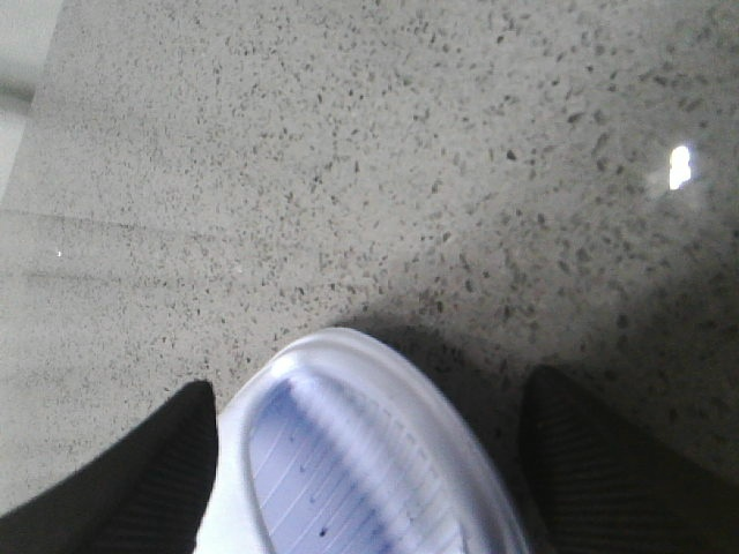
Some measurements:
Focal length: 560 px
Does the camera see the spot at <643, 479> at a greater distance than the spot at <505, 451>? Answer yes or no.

no

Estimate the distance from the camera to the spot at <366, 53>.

17.4 centimetres

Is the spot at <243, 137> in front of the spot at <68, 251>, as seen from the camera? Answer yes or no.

yes

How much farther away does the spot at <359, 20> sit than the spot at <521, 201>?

4.0 centimetres

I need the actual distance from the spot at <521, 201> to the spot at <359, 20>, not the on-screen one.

8.3 centimetres

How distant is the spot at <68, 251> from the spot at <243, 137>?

17.3 centimetres

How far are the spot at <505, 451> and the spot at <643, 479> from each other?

6.4 centimetres

